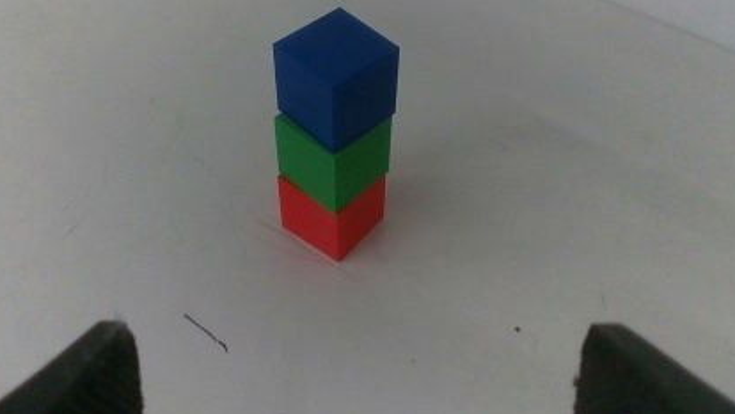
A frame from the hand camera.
Q1. Would you say the blue cube near (336, 57) is narrower than 100 millimeters?
(a) Yes
(b) No
A1. (a)

Q2. To place the blue cube near (336, 57) at the green cube near (327, 173), would a person move it down or up in the picture?
(a) up
(b) down
A2. (b)

